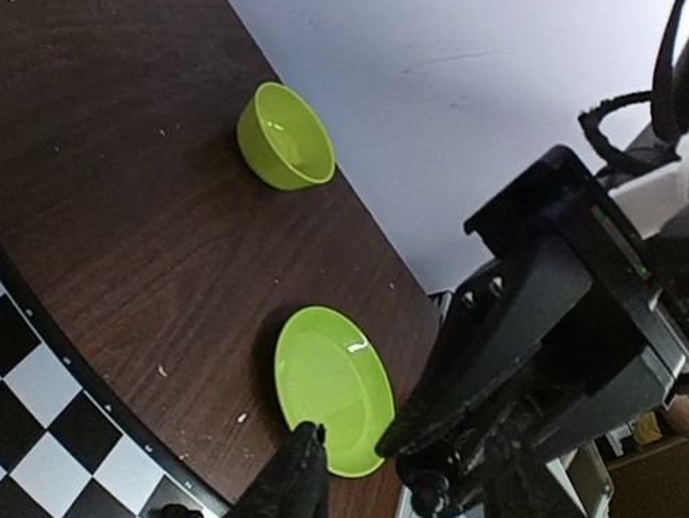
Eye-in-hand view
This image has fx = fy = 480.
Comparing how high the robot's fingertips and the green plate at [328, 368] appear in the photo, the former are lower.
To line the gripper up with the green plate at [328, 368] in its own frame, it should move 2.7 inches left and 8.5 inches down.
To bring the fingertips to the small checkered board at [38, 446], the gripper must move 6.8 inches left, 3.4 inches down and 1.2 inches forward.
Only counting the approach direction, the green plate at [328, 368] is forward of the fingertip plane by 9.4 inches.
